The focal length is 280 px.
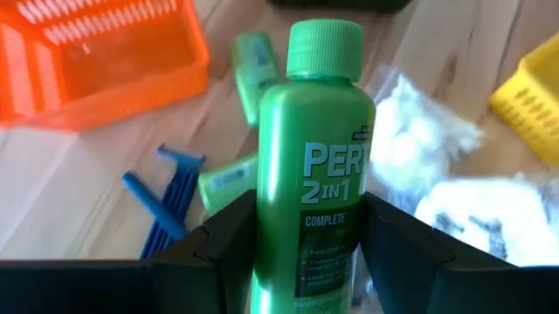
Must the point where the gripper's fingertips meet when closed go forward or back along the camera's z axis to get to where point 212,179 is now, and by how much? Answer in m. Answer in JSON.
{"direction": "forward", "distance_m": 0.104}

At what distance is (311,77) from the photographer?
0.08 metres

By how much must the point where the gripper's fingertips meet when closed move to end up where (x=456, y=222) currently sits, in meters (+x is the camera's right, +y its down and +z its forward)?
(0.099, 0.021, 0.066)

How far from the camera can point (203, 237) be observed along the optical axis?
2.71 inches

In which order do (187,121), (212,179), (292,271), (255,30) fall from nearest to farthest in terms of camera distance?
1. (292,271)
2. (212,179)
3. (187,121)
4. (255,30)

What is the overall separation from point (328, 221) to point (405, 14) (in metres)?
0.27

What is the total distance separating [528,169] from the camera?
237mm

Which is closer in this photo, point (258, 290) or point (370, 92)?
point (258, 290)

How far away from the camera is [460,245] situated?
6.6 centimetres

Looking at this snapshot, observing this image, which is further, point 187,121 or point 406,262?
point 187,121

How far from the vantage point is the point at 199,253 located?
6.2 centimetres

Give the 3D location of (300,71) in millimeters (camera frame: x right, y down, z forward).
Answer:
(6, -26, 83)

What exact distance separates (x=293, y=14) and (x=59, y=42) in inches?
8.68

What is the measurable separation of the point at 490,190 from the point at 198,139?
219mm

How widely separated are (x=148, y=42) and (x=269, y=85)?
133mm

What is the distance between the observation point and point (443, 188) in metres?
0.19

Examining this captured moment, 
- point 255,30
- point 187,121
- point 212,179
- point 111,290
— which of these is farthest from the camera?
point 255,30

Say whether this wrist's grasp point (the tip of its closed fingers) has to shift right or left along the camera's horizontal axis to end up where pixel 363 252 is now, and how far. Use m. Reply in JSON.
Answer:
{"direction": "right", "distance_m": 0.018}

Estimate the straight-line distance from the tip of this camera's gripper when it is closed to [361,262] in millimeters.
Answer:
120

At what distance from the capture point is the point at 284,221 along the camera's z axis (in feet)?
0.28

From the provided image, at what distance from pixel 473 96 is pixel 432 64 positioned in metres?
0.05

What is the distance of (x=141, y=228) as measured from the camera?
0.23 metres

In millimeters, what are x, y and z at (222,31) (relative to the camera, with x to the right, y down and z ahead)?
(-57, -123, 271)

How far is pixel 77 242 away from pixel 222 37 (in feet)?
0.72

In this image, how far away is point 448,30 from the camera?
271 millimetres

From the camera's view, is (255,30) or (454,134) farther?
(255,30)

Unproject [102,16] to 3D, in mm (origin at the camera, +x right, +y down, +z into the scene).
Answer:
(-161, -129, 252)
